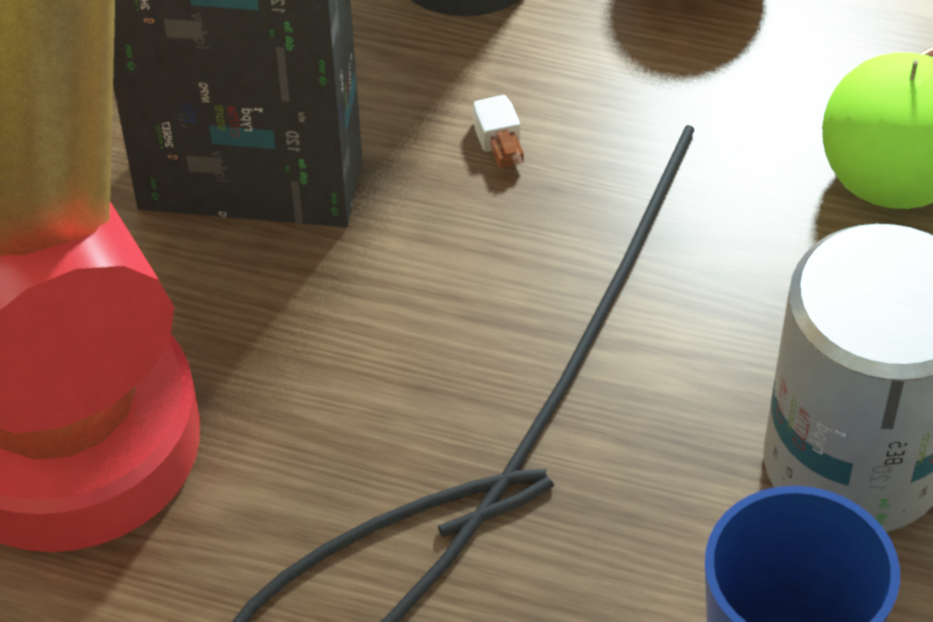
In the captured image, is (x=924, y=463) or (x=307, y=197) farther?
(x=307, y=197)

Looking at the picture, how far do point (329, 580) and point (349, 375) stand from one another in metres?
0.101

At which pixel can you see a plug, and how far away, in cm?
[499,130], 98.6 cm

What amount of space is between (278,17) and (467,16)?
19.8cm

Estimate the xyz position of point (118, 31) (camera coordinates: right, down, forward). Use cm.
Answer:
(-14.3, -11.5, 88.7)

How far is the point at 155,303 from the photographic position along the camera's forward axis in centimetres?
78.7

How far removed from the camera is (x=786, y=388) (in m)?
0.824

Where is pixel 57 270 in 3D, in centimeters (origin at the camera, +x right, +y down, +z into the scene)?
(-14.2, -1.4, 75.2)

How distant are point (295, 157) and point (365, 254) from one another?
0.055 metres

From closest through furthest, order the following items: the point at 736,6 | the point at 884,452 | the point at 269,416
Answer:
the point at 884,452 → the point at 269,416 → the point at 736,6

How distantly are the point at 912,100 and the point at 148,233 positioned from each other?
1.114 feet

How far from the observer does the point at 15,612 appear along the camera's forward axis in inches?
33.22

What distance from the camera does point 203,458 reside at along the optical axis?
889 mm

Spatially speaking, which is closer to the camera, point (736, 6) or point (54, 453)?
point (54, 453)

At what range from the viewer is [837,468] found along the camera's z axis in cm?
82.7

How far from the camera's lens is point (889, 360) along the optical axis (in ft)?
2.551

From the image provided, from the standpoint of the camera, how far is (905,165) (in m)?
0.926

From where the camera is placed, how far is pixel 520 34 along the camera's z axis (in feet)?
3.422
